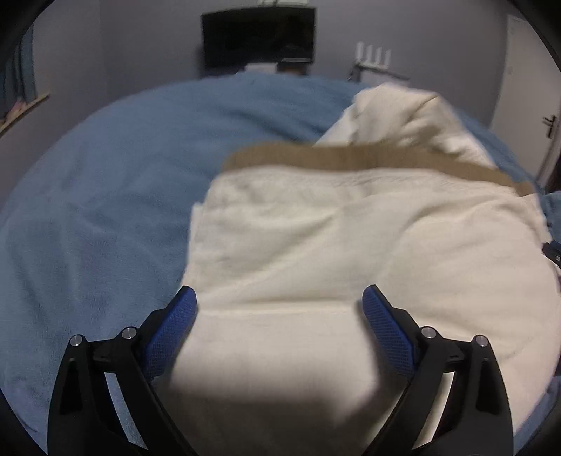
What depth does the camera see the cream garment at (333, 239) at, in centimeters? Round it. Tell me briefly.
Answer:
Depth: 14 cm.
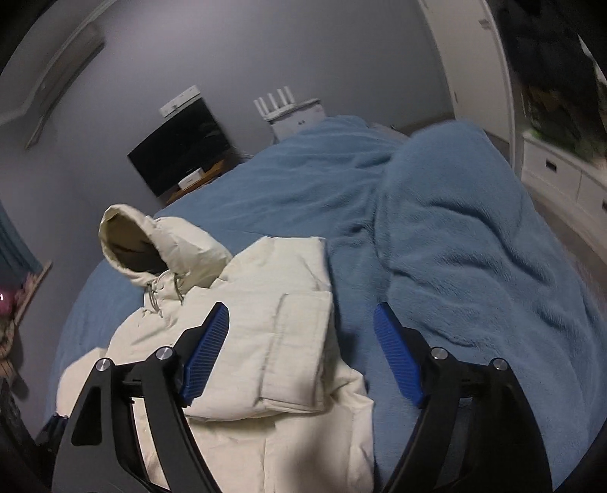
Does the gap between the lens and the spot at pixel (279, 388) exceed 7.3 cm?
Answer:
yes
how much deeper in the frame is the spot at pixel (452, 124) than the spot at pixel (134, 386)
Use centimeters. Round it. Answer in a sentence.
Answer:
The spot at pixel (452, 124) is 18 cm farther back.
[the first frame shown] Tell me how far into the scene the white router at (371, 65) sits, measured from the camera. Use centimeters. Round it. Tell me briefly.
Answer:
Close to 106 cm.
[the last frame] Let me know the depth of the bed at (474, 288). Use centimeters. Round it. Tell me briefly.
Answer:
15 cm or so.
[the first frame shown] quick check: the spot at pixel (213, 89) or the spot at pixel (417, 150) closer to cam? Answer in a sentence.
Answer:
The spot at pixel (417, 150) is closer.
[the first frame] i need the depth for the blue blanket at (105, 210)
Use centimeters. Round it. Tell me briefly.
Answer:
19 cm.
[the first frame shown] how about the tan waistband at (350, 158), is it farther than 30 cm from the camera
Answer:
no
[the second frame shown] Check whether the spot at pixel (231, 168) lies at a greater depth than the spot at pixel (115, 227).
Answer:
yes
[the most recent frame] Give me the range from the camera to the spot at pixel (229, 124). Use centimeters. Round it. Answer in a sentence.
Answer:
The spot at pixel (229, 124) sits about 141 cm away.
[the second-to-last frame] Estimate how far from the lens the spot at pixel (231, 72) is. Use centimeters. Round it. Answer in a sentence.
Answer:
It's about 109 cm away.
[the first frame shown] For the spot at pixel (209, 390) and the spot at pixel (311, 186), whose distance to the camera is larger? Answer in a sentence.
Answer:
The spot at pixel (311, 186) is deeper.
